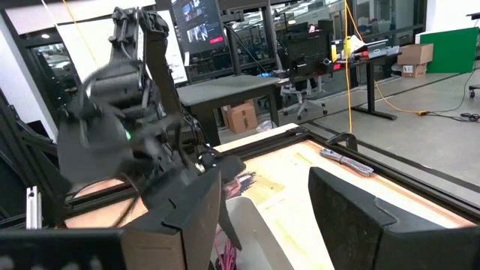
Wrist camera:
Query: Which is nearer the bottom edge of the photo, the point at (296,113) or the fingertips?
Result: The fingertips
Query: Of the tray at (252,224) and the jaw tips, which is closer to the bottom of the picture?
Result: The tray at (252,224)
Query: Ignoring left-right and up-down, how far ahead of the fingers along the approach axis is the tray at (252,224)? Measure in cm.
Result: ~23.2 centimetres
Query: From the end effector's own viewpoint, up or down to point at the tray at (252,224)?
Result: Down
